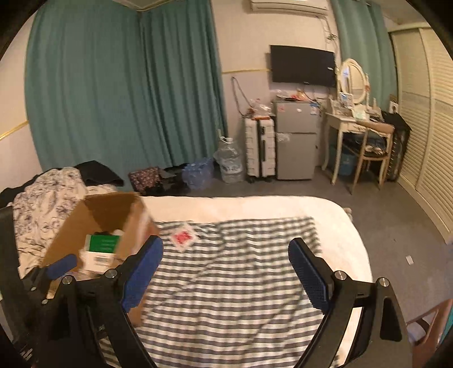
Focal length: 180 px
Question: To get rid of the fridge at <297, 119> with a single half-width crop, which side should I cut away, left or right?
Answer: right

Question: To find the fridge at <297, 119> in a copy of this photo flipped top-to-bottom, should you look on the right or left?
Answer: right

